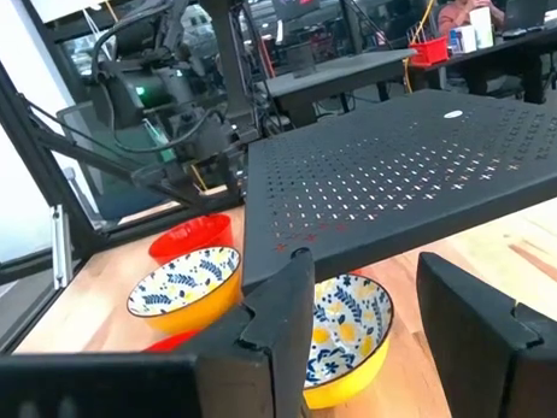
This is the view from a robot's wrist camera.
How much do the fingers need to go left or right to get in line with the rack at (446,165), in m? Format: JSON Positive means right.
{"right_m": 0.061}

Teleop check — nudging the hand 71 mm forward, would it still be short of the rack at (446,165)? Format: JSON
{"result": true}

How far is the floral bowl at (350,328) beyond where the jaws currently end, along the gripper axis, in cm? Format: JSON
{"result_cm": 17.5}

